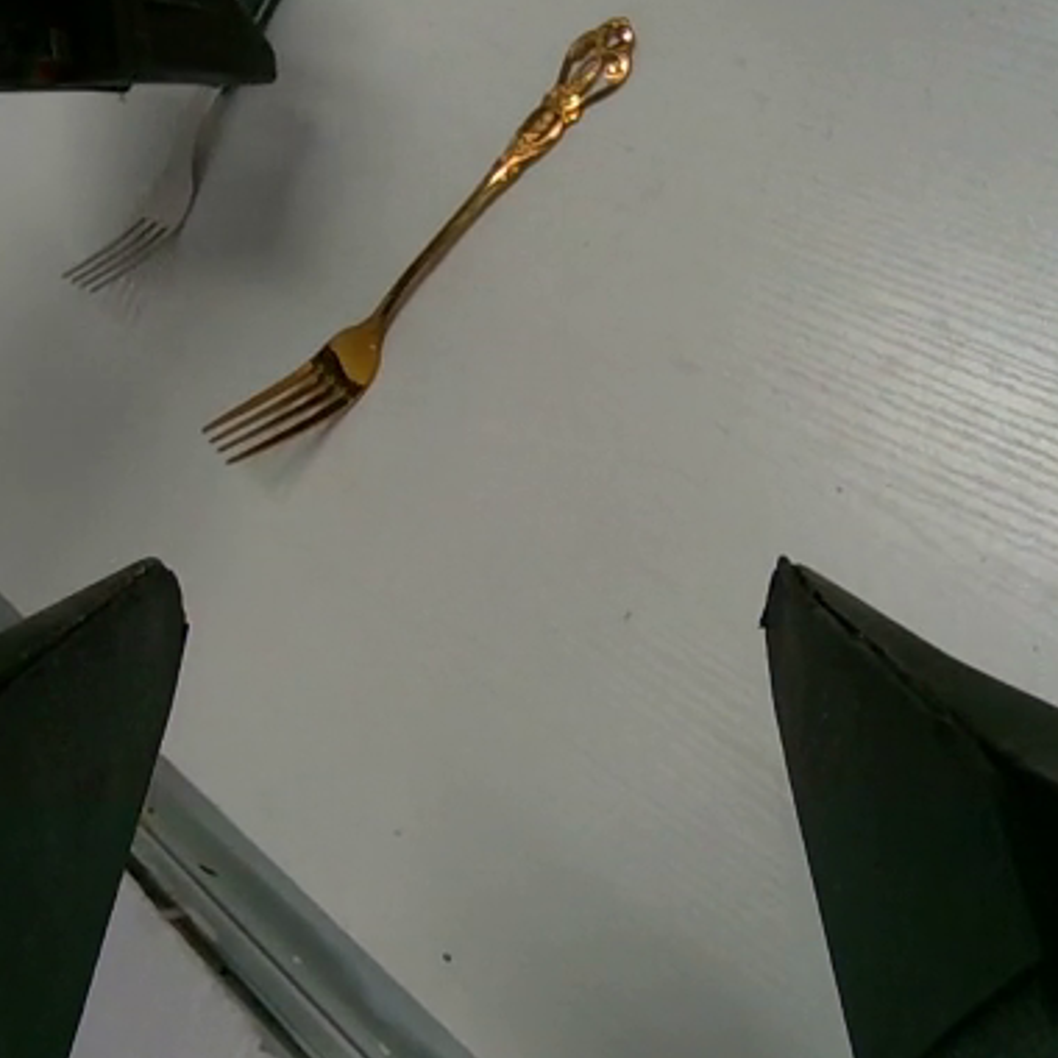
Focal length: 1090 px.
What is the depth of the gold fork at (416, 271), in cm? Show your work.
Actual size ≈ 20.5 cm
Edge pixels: (234, 461), (634, 46)
Size in the image = sqrt((634 - 234)^2 + (461 - 46)^2) = 576 px
Depth = focal length * actual size / size in the image = 1090 * 20.5 / 576 = 38.8 cm
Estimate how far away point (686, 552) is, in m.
0.32
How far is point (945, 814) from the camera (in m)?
0.09
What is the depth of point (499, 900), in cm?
32.5
